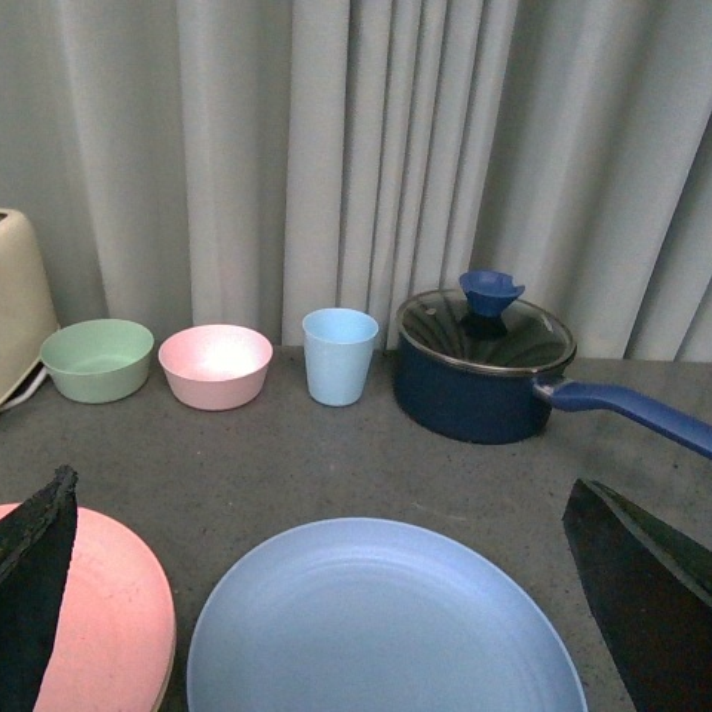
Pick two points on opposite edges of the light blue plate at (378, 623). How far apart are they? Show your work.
Physical span ≈ 21.2 cm
Opposite edges: (200, 614), (543, 614)
Apparent span = 543 - 200 = 343 px
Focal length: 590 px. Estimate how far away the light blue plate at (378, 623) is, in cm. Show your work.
Depth = focal length × physical span / apparent span = 590 × 21.2 / 343 = 36.5 cm
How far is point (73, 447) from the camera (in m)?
0.554
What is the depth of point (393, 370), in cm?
67.9
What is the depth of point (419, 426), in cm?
58.8
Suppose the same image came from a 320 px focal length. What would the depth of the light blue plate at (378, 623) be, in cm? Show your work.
Depth = focal length × physical span / apparent span = 320 × 21.2 / 343 = 19.8 cm
